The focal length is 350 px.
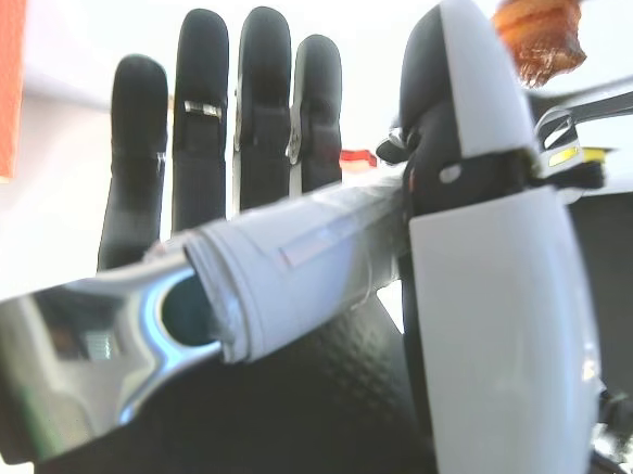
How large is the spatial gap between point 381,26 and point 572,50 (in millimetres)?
96

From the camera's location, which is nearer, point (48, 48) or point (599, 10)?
point (599, 10)

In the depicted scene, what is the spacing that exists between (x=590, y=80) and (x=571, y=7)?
10.2 cm

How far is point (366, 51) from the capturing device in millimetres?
216

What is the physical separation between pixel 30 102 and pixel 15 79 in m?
0.178

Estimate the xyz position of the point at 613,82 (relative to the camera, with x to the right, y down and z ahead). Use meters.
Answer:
(0.205, -0.107, 0.225)

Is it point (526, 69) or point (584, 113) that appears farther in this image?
point (584, 113)

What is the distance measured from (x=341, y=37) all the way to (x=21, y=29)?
161 mm

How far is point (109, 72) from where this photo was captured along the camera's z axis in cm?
25.3

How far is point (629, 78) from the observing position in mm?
217

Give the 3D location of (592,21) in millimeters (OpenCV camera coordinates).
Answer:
(144, -114, 171)

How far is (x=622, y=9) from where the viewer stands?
0.161 metres

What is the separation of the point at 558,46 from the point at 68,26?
0.861ft

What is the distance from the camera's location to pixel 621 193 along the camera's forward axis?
551mm

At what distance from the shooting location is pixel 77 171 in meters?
0.324

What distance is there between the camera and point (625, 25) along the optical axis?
0.171 m

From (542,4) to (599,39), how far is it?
63 millimetres

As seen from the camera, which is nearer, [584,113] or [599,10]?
[599,10]

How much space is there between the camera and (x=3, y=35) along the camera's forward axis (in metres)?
0.152

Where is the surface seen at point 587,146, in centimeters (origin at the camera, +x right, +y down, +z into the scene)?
(29.0, -9.7, 35.5)

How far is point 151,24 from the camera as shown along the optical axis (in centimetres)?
19.6
